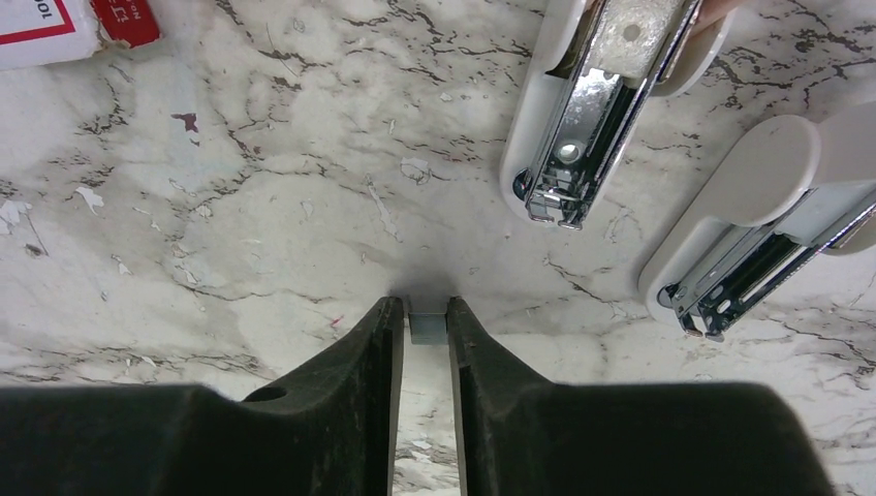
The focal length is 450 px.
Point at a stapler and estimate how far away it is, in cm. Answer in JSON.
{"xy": [783, 207], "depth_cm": 9.2}
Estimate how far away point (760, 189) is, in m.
0.098
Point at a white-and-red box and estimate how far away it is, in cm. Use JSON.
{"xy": [53, 30], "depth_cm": 9.1}
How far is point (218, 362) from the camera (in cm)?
17.8
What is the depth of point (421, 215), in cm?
13.1
